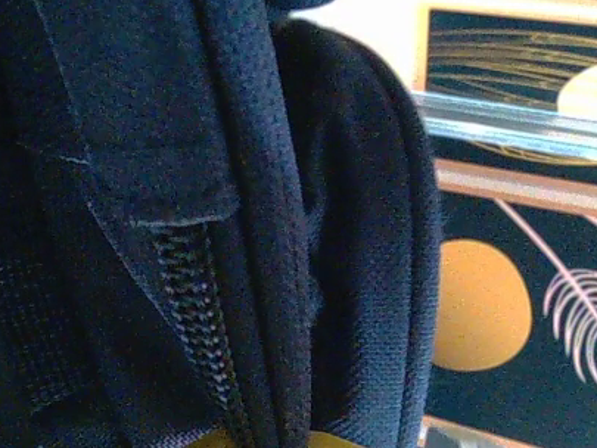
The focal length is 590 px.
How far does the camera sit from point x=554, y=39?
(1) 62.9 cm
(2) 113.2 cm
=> 1
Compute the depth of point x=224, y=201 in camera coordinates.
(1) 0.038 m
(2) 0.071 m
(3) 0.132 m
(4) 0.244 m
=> 2
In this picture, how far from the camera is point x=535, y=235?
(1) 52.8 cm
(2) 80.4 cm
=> 2
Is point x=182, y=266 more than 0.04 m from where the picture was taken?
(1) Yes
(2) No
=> 1
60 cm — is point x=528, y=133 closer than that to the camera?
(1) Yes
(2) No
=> 2
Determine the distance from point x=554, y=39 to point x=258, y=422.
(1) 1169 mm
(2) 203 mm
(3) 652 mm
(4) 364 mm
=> 3
